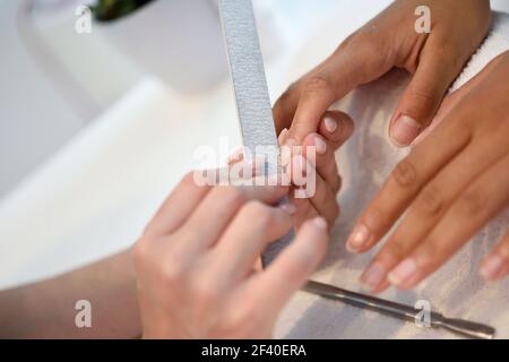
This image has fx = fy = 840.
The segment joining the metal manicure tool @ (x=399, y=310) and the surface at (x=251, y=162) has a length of 12 cm.
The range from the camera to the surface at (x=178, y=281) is 36 cm.
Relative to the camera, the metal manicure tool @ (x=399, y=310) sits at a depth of 45 cm.
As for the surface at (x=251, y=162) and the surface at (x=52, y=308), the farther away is the surface at (x=52, y=308).
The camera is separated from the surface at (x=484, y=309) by 44 cm.
